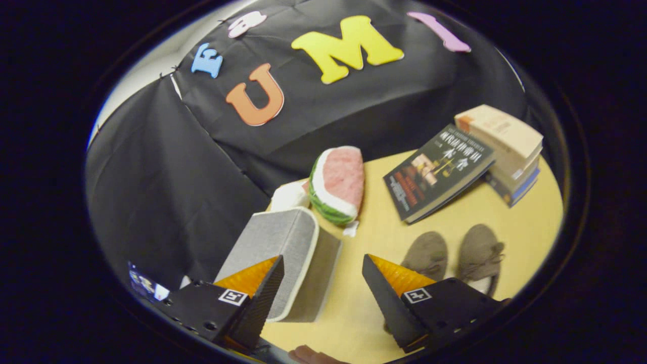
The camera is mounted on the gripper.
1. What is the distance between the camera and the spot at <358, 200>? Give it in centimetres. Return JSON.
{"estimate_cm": 39.5}
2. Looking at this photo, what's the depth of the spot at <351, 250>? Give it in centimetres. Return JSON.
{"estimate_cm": 35.9}
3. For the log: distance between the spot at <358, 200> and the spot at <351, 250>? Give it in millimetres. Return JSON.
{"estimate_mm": 139}
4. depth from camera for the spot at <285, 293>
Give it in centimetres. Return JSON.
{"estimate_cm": 19.2}
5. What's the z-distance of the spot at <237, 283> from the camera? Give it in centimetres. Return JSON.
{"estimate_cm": 7.9}
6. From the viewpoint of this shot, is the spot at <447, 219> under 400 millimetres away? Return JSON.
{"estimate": true}
